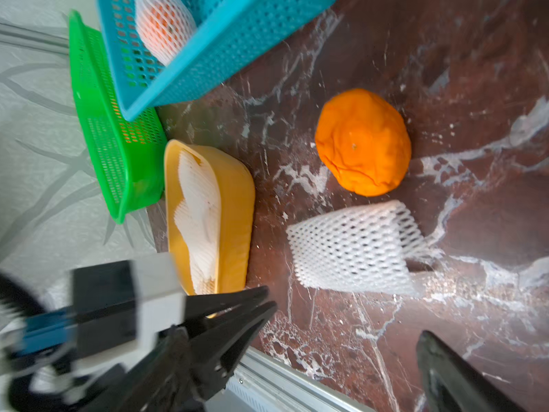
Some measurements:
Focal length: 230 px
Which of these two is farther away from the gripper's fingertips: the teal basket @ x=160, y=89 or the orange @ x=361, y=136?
teal basket
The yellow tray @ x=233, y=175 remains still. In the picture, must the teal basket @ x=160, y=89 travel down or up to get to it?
down
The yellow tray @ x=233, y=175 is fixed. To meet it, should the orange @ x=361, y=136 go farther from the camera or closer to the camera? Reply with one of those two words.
farther
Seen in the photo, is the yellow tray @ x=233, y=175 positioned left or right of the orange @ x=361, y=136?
left
